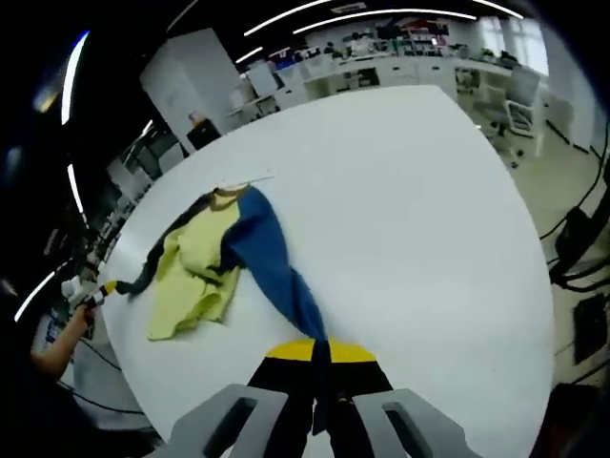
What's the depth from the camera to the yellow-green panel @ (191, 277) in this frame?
approximately 30.4 cm
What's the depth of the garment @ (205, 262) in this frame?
approximately 27.2 cm
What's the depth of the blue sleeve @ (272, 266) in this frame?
approximately 23.3 cm
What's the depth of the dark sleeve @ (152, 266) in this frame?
approximately 39.8 cm
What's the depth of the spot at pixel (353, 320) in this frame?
approximately 17.9 cm
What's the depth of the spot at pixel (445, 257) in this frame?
approximately 17.8 cm
